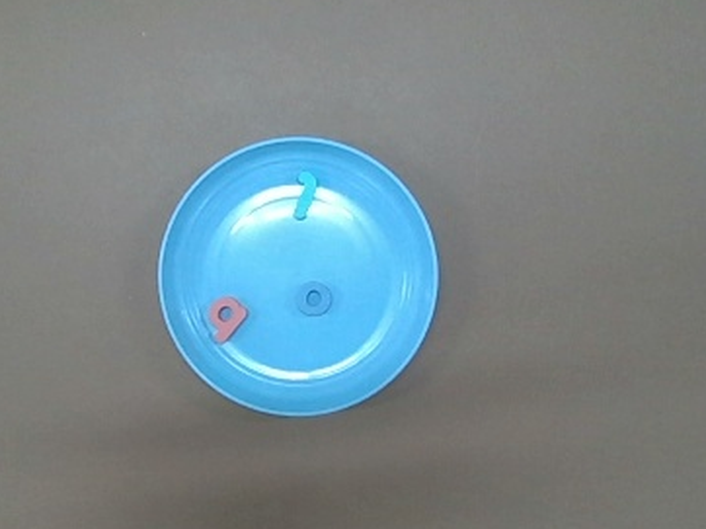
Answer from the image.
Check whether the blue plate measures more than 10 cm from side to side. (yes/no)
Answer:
Yes
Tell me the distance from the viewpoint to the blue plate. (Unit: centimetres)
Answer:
55.3
